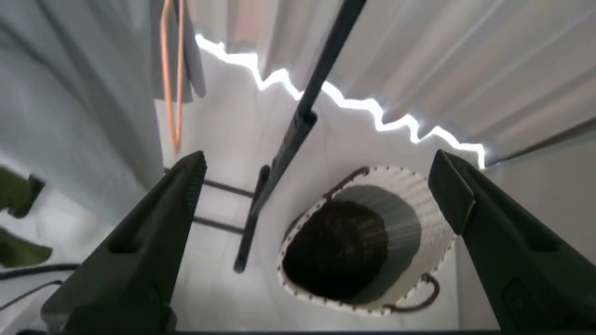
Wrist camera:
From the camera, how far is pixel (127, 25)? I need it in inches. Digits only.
15.2
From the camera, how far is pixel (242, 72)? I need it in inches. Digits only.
53.1
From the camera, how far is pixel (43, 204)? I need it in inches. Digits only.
38.5
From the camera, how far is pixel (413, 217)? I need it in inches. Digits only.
37.9
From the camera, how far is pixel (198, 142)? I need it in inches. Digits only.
46.7
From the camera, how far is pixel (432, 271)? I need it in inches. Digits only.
29.2
